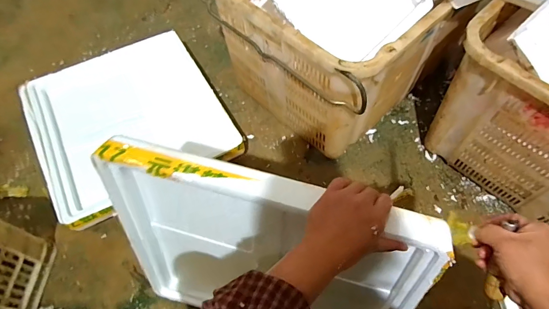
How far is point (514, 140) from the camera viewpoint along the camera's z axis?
2.206 ft

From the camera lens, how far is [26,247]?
72.5 cm

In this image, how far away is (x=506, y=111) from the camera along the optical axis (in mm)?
634

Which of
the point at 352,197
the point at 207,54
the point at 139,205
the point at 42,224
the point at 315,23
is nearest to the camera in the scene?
the point at 352,197

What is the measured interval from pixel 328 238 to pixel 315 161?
0.569 metres

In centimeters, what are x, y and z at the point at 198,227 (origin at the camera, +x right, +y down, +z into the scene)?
(-12.2, 12.1, 56.9)

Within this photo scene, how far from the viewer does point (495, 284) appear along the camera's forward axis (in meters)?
0.359

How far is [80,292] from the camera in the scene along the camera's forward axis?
75.2 centimetres

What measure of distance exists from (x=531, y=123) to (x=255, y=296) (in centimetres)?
62.3

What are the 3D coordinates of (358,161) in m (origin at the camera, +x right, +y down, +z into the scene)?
(0.228, 0.019, 0.894)

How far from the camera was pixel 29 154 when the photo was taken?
91.7cm

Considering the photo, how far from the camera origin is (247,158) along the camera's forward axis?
907mm

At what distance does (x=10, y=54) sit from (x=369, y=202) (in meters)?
1.221

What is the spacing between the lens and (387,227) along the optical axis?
14.87 inches

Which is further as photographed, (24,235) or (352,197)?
(24,235)

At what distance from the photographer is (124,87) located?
1005 mm

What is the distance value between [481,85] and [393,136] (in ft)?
1.011

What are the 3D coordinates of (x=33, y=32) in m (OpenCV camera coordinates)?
(-0.763, -0.387, 1.198)

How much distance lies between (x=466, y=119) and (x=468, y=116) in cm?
1.0

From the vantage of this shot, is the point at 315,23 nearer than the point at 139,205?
No

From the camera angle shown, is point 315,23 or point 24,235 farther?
point 24,235

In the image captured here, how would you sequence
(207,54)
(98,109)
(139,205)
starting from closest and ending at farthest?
(139,205), (98,109), (207,54)

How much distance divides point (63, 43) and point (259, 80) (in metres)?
0.716
